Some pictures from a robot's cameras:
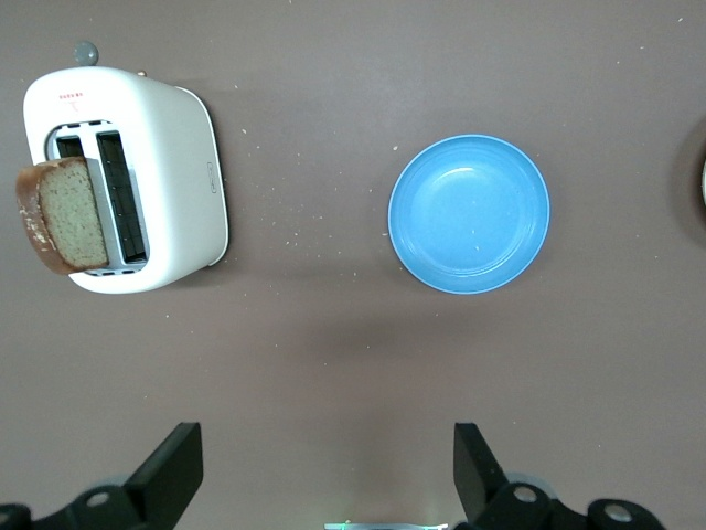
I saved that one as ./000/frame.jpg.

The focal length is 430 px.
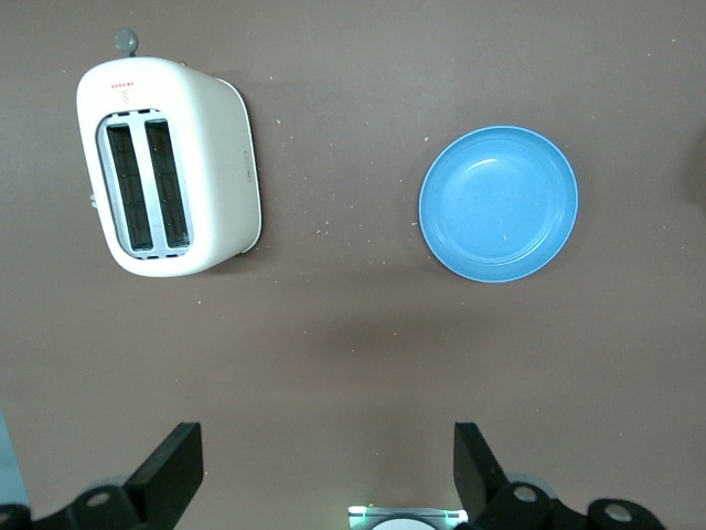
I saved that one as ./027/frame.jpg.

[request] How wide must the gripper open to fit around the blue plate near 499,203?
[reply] 7.9 inches.
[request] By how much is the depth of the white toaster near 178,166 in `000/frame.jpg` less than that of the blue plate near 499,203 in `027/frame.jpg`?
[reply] 4.4 inches.
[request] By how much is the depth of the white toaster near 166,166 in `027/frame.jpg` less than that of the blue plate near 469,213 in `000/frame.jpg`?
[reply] 4.0 inches.
